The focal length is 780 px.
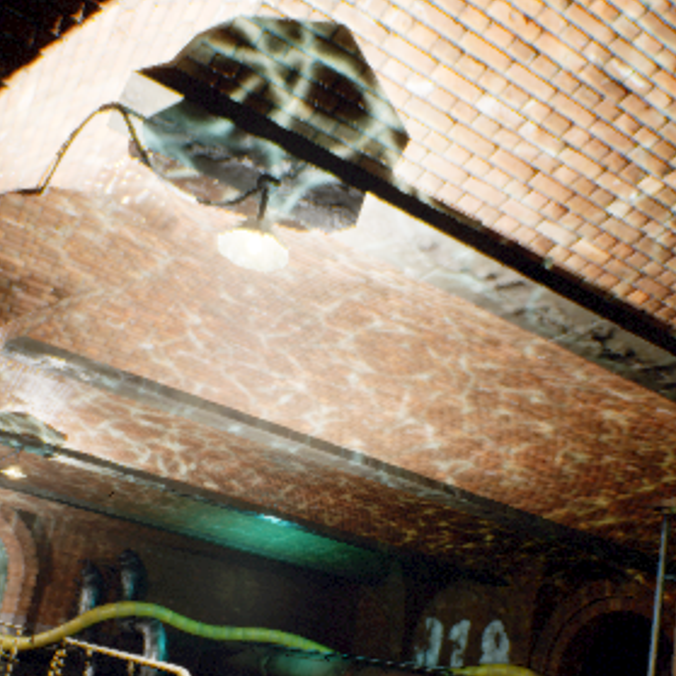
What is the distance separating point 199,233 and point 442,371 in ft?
10.1

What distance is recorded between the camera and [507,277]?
5598mm

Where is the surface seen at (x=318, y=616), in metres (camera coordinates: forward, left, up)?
(25.40, 0.65, -9.64)

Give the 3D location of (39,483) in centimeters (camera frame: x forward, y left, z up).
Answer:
(1727, 689, -338)

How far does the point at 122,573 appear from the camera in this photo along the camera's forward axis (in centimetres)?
2160

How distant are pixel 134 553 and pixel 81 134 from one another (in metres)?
19.8

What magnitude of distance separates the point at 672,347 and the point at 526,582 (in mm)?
12148

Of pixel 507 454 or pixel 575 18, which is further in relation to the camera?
pixel 507 454

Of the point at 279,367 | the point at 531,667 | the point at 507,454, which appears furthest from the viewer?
the point at 531,667

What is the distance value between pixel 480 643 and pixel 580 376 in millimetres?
13698

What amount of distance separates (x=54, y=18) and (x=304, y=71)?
135 cm

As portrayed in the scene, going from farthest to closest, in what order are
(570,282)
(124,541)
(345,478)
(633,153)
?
(124,541) > (345,478) > (570,282) > (633,153)

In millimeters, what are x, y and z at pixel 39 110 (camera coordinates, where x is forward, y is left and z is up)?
(4202, 1521, 1105)

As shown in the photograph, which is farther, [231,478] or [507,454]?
[231,478]

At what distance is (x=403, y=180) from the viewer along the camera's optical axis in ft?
16.8

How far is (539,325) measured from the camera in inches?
241

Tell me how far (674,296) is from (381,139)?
2514 mm

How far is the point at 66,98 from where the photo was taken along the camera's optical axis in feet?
14.1

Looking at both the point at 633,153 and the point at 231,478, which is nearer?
the point at 633,153

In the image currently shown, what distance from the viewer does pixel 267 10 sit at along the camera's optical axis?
4304mm

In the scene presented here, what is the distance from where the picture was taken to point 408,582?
816 inches

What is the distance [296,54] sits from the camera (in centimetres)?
449

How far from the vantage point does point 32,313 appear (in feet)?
25.9
